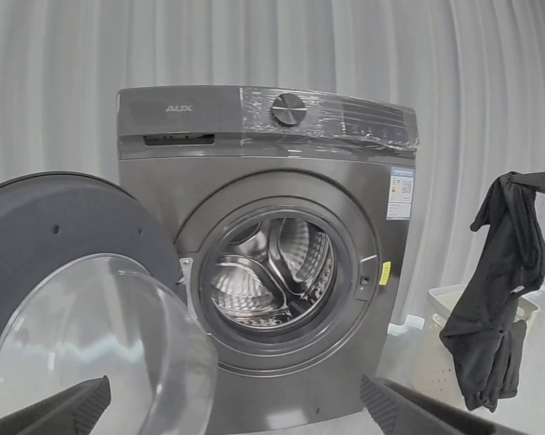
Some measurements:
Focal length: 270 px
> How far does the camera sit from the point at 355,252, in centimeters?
56.9cm.
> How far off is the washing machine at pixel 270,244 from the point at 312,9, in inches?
I get 35.2in.
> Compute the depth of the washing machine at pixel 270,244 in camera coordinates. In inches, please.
Looks like 32.6in.
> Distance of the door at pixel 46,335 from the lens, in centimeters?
The depth is 16.1cm.
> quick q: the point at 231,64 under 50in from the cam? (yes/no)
yes
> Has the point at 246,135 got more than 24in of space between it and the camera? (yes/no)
no
